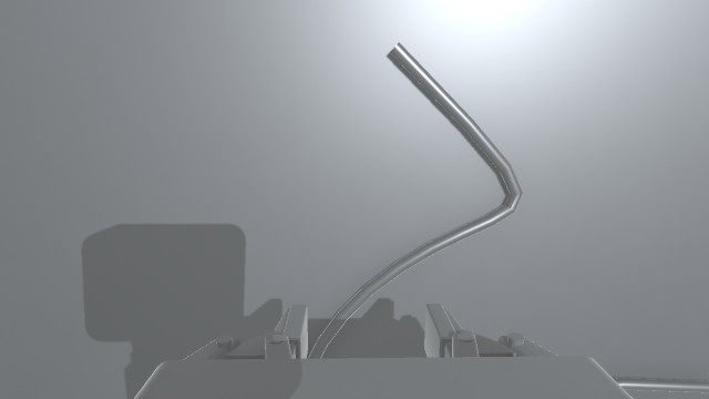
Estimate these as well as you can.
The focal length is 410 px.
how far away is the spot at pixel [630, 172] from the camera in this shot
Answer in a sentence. The spot at pixel [630, 172] has a depth from the camera of 17.9 cm.
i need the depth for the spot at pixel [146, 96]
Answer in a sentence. The depth at the spot at pixel [146, 96] is 16.7 cm.
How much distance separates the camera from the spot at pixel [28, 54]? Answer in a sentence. Looking through the camera, the spot at pixel [28, 54] is about 16.3 cm away.
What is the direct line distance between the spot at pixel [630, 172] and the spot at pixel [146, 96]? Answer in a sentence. The Euclidean distance from the spot at pixel [630, 172] to the spot at pixel [146, 96] measures 20.7 cm.
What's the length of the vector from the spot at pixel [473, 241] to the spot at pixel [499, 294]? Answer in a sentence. The distance from the spot at pixel [473, 241] to the spot at pixel [499, 294] is 2.9 cm.
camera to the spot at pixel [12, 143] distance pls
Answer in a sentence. The estimated depth of the spot at pixel [12, 143] from the camera is 17.0 cm.
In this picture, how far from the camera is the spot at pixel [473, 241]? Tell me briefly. The spot at pixel [473, 241] sits 18.4 cm from the camera.
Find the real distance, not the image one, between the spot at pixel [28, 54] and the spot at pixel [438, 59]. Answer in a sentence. In the real scene, the spot at pixel [28, 54] and the spot at pixel [438, 59] are separated by 16.3 cm, point to point.
